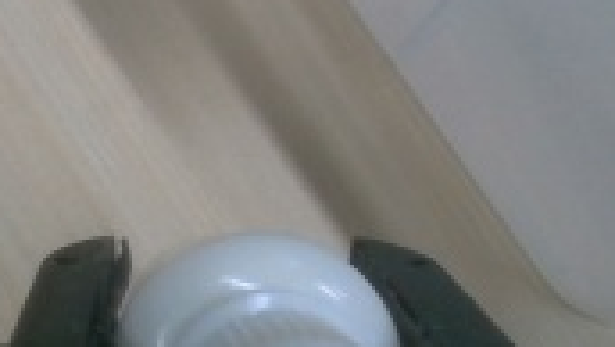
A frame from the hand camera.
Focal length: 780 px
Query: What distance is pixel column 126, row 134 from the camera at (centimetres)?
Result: The distance between the lens and pixel column 126, row 134 is 18.8 cm.
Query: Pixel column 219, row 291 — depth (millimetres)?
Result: The estimated depth of pixel column 219, row 291 from the camera is 83 mm.
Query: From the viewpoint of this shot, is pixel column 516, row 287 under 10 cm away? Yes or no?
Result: No.
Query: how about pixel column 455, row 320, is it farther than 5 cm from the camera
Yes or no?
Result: Yes.
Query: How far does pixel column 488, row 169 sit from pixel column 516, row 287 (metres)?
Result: Pixel column 516, row 287 and pixel column 488, row 169 sit about 0.031 m from each other.
